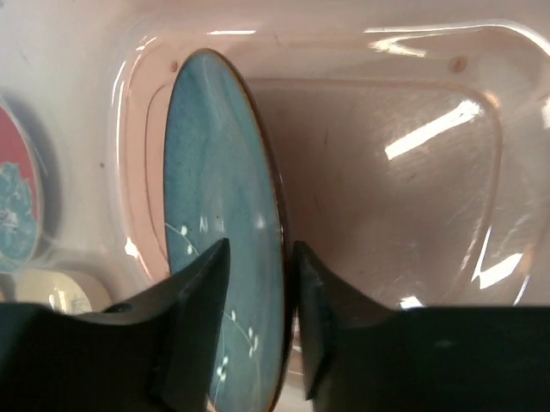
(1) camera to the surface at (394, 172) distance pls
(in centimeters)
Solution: Roughly 20.8 cm.
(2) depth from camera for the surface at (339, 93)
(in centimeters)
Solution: Roughly 21.6 cm.
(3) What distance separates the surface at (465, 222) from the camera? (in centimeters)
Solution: Roughly 19.4 cm.
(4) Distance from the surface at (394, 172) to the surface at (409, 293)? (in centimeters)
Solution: Roughly 7.8 cm.
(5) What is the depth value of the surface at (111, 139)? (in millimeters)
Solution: Roughly 322 mm.
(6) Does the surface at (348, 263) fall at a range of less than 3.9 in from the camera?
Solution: No.
